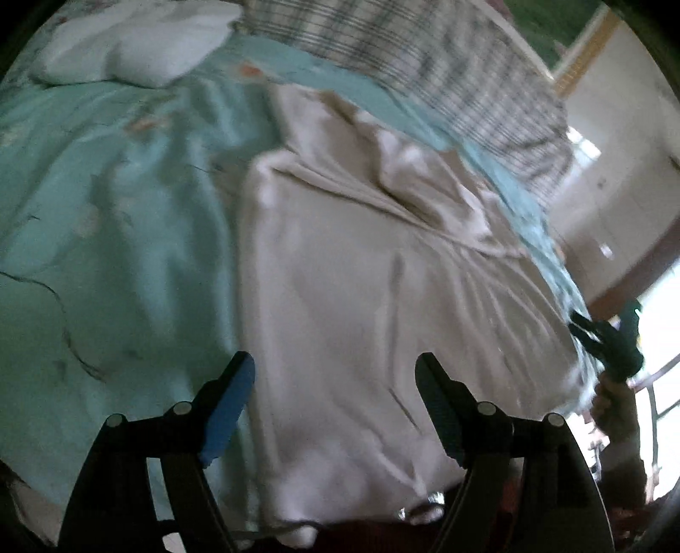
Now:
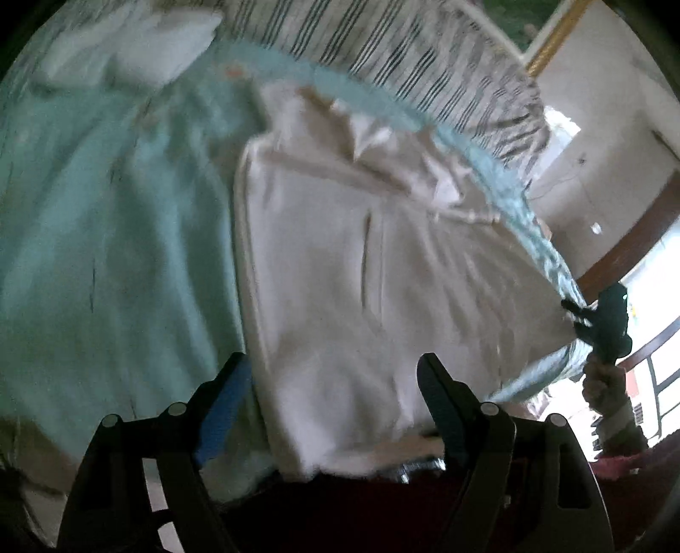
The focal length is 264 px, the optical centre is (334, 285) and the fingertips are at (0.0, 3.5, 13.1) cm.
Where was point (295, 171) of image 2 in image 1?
[312, 194]
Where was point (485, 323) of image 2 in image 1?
[510, 378]
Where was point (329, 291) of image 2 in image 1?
[344, 338]
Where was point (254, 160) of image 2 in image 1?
[266, 180]
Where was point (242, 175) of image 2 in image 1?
[249, 199]
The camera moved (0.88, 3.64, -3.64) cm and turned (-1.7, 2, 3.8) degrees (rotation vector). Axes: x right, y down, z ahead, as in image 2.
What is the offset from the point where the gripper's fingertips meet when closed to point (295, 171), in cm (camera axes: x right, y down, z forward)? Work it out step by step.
In image 1: (312, 194)
Lens distortion: too large to triangulate
Estimated depth ~ 26.8 cm
Right of the camera ~ -4.3 cm
Down from the camera ~ -12.5 cm
From the fingertips = (right, down, depth) - fingertips = (-4.3, -12.5, 26.8) - (0.0, 3.5, 13.1) = (-4.3, -16.0, 13.7) cm
Between the fingers? no
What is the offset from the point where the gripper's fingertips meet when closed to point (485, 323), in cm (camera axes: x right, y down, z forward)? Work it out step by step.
In image 1: (510, 378)
Lens distortion: too large to triangulate
Estimated depth ~ 29.2 cm
Right of the camera ~ 19.2 cm
Down from the camera ~ 4.8 cm
From the fingertips = (right, down, depth) - fingertips = (19.2, 4.8, 29.2) - (0.0, 3.5, 13.1) = (19.2, 1.3, 16.1) cm
Between the fingers? no
